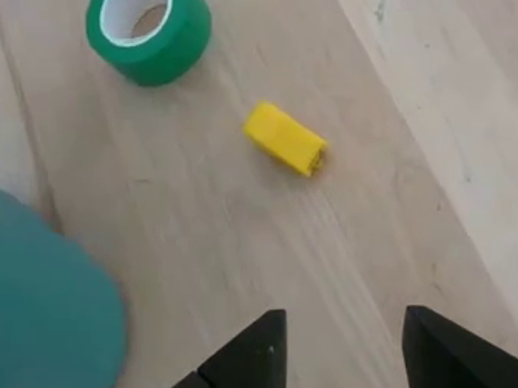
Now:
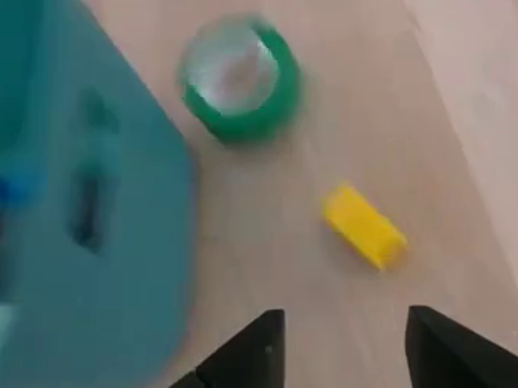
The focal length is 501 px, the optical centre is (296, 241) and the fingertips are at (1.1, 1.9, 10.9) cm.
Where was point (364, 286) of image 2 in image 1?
[296, 197]
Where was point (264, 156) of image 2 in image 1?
[182, 91]
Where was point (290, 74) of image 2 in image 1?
[194, 5]
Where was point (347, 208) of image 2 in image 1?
[269, 124]
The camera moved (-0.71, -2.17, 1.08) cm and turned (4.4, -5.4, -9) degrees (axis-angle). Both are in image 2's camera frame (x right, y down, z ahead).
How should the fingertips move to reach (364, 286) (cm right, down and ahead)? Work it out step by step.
Match in image 1: (296, 197)
Lens distortion: small
With the camera's turn undone = (296, 197) rotated by (-4.4, 5.4, 9) degrees = (347, 240)
Disparity in y = 240 − 286 = -46 px
Pixels from centre = 240 − 241 = -1 px
Depth = (focal length × move down − pixels from centre × move ahead) ÷ disparity = (501 × (-2.17) − (-1) × 1.08) ÷ (-46) = (-1087.17 − (-1.08)) ÷ (-46) = -1086.09 ÷ (-46) = 23.6 cm
Right of the camera = (x − centre x) × depth ÷ focal length = (364 − 296) × 23.6 ÷ 501 = 3.2 cm
Down from the camera = (y − centre y) × depth ÷ focal length = (286 − 241) × 23.6 ÷ 501 = 2.1 cm
From the fingertips = (right, down, depth) − fingertips = (3.2, 2.1, 23.6) − (1.1, 1.9, 10.9) = (2.1, 0.2, 12.7) cm
If I closed now, would that point be between the fingertips? no
